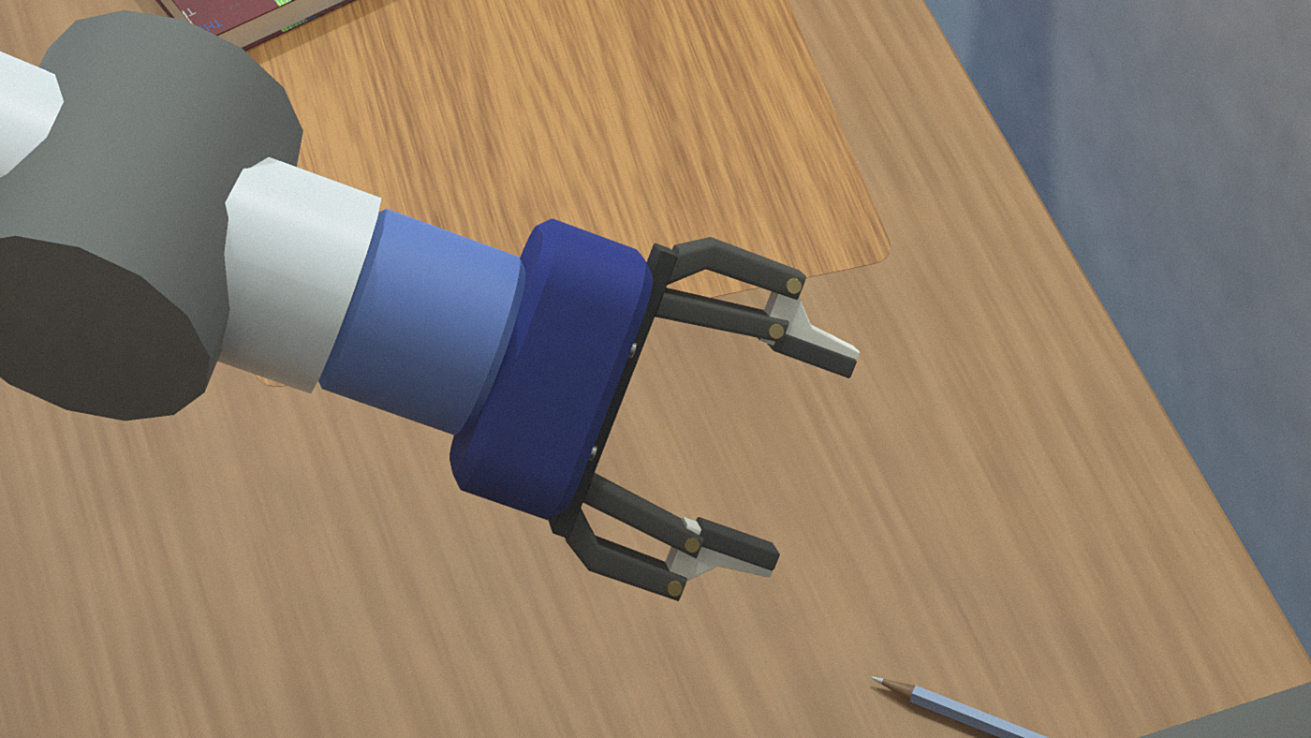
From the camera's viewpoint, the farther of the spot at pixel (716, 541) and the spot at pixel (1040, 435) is the spot at pixel (1040, 435).
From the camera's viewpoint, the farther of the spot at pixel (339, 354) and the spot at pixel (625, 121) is the spot at pixel (625, 121).
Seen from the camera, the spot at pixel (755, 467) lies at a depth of 1040 millimetres.
